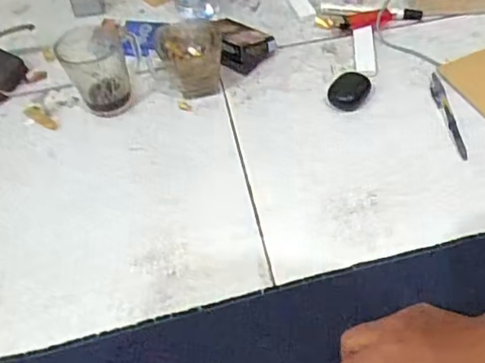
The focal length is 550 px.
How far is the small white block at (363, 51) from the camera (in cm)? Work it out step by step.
Edges: (361, 27), (367, 75)
Real size across the view ≈ 6.5 cm
Size in pixels = √((367 − 361)² + (75 − 27)²) = 48 px
Depth = focal length × real size ÷ size in pixels = 550 × 6.5 ÷ 48 = 74.5 cm
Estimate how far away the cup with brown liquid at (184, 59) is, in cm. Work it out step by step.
Edges: (188, 20), (188, 99)
Real size across the view ≈ 9.9 cm
Size in pixels = 99 − 20 = 79 px
Depth = focal length × real size ÷ size in pixels = 550 × 9.9 ÷ 79 = 68.9 cm
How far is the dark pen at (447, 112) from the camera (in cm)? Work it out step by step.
Edges: (432, 73), (462, 160)
Real size across the view ≈ 11.1 cm
Size in pixels = √((462 − 432)² + (160 − 73)²) = 92 px
Depth = focal length × real size ÷ size in pixels = 550 × 11.1 ÷ 92 = 66.4 cm
